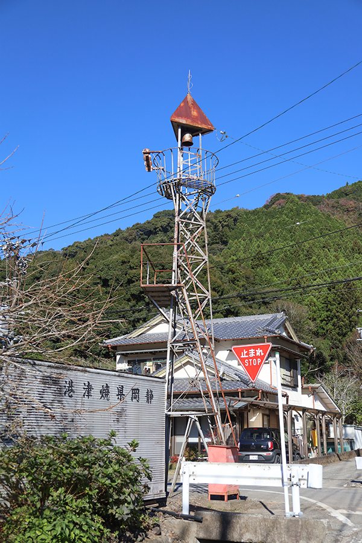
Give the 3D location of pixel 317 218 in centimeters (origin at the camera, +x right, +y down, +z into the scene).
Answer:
(1790, -702, 6262)

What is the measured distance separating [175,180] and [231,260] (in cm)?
3520

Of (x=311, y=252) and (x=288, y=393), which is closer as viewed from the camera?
(x=288, y=393)

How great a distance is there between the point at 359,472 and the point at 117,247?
26.4m

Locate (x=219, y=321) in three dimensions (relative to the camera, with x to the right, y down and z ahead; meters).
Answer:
(2.43, 3.15, 29.78)

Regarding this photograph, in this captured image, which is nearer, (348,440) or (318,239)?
(348,440)

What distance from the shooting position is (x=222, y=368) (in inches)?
902

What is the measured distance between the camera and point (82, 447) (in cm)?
657

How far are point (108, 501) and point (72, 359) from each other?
207 centimetres

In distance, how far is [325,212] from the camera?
226ft

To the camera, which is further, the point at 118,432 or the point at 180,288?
the point at 180,288

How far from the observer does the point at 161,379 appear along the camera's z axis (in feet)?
32.7

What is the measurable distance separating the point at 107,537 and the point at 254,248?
162 feet

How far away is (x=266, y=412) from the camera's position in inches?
934

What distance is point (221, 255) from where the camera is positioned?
5331cm

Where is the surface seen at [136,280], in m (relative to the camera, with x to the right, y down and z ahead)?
(-3.37, 0.70, 35.72)

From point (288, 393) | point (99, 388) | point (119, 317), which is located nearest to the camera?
point (99, 388)

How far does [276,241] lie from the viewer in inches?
2279

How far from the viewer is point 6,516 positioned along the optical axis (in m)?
5.64

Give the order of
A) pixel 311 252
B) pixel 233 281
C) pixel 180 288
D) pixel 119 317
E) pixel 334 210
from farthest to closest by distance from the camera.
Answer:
1. pixel 334 210
2. pixel 311 252
3. pixel 233 281
4. pixel 119 317
5. pixel 180 288

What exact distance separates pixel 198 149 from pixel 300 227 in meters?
48.8

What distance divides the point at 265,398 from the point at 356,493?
11129 mm

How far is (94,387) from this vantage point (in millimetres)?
8094
